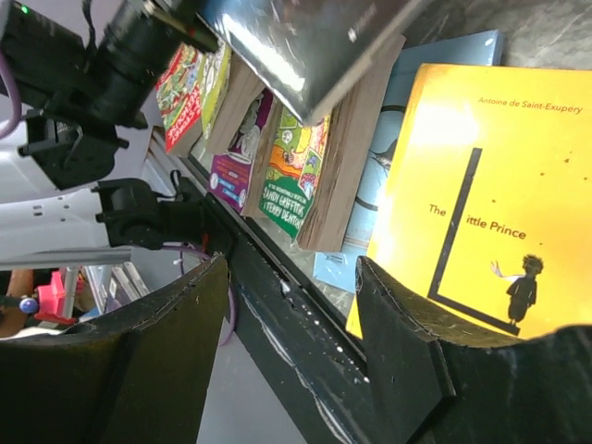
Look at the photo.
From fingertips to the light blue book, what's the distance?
217 millimeters
